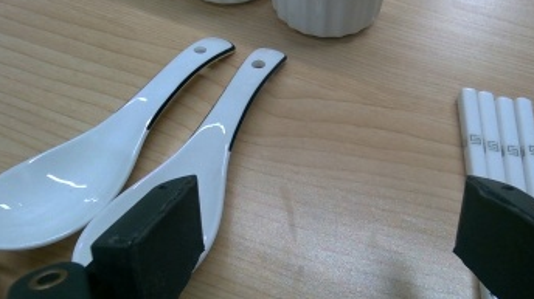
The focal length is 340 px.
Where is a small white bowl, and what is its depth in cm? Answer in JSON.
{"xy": [328, 13], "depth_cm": 16.6}
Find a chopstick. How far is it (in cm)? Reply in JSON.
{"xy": [499, 132], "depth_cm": 14.8}
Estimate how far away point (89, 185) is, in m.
0.128
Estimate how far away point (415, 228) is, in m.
0.133
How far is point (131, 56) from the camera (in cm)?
17.9
